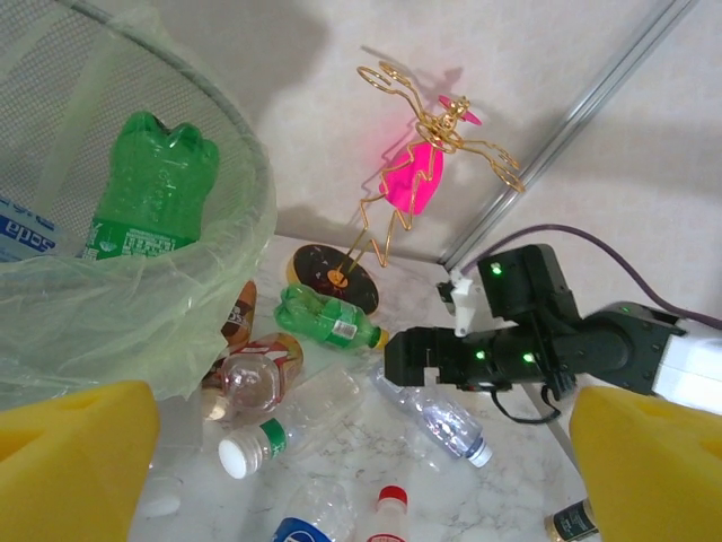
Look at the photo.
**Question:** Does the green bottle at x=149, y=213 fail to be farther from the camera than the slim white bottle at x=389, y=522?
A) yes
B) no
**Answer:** A)

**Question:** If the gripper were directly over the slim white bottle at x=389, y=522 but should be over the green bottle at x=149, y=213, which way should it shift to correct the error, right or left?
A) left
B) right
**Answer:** A)

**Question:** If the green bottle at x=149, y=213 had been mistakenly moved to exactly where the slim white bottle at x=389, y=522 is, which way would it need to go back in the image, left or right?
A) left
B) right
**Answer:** A)

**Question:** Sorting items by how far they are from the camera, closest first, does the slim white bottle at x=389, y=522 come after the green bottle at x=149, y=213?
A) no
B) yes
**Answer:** B)

